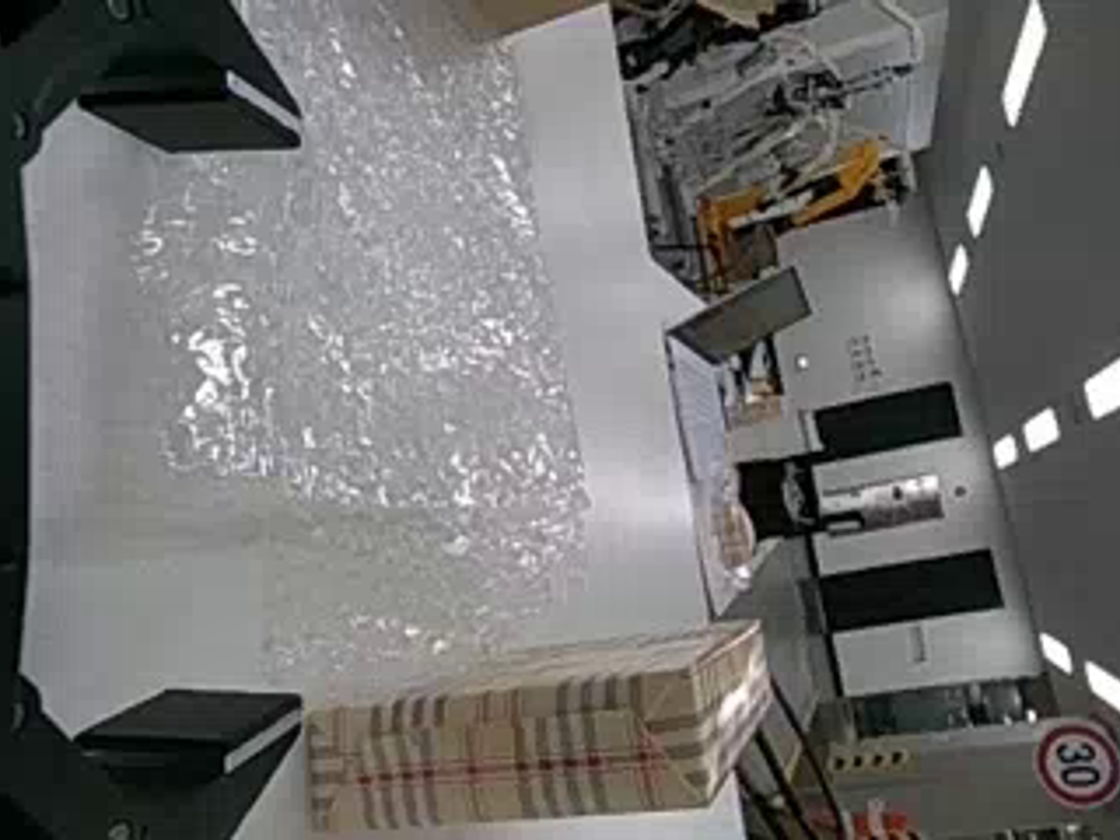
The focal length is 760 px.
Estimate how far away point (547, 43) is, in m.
0.565
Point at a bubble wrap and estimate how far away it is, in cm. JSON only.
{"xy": [341, 274], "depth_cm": 24.8}
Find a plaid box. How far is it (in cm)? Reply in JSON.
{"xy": [600, 726], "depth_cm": 16.9}
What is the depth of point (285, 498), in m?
0.199
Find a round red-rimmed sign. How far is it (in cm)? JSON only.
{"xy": [1079, 761], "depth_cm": 404.2}
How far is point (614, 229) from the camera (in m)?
0.645
